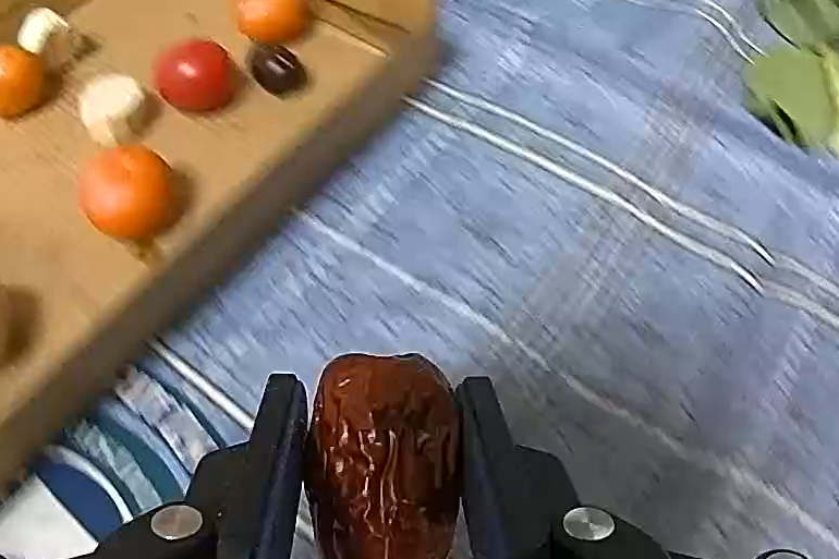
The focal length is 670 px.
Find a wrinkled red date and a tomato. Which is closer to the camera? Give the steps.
Wrinkled red date: pixel (385, 424), depth ≈ 10.2 cm
Tomato: pixel (192, 75), depth ≈ 25.3 cm
Comparison: 10.2 < 25.3
Closer: wrinkled red date
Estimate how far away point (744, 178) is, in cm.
23.8
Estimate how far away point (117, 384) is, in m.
0.200
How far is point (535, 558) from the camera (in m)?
0.073
